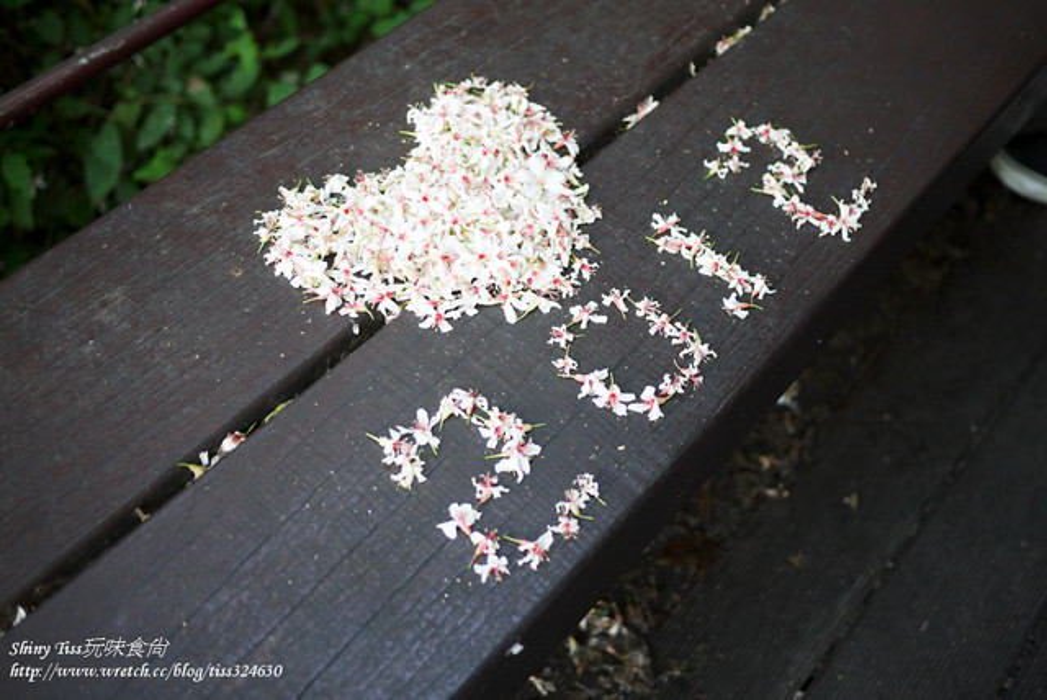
Query: The letter spelled with flowers at 486,483 — depth? Report lengths in inches. Answer in JSON.
Result: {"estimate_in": 29.7}
Query: Which would the camera see as farther away: the surface at 350,560 or the green leaf at 102,162? Answer in JSON.
Result: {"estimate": "green leaf at 102,162"}
Query: Relative to the camera, is the surface at 409,471 nearer than the surface at 529,69? Answer in JSON.
Result: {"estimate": true}
Query: is the camera less than 20 inches away from the flower petal arrangement at 445,216
Answer in JSON.
Result: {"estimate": false}
Query: How far does the camera sit from the surface at 326,337? Report lengths in inches. Answer in JSON.
Result: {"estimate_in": 32.2}
Query: I'd like to know the distance between the letter spelled with flowers at 486,483 and the green leaf at 102,162. Report lengths in inches. Answer in JSON.
Result: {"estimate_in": 29.2}
Query: Please estimate how far the flower petal arrangement at 445,216 lies from the surface at 326,337. Report lengths in inches. Answer in JSON.
Result: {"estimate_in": 4.7}
